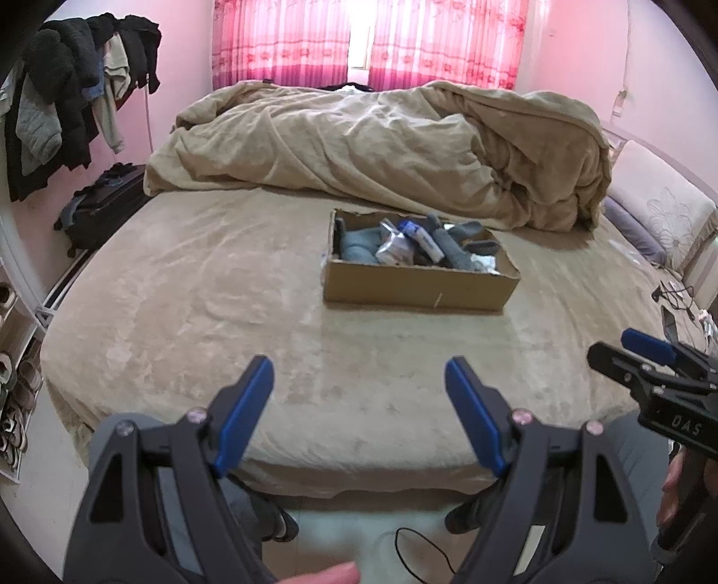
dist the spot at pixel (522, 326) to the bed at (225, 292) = 42.2 cm
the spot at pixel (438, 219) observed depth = 36.4 cm
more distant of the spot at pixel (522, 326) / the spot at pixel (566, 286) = the spot at pixel (566, 286)
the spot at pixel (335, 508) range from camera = 52.5 cm
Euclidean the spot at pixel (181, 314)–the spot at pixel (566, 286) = 66.1 cm
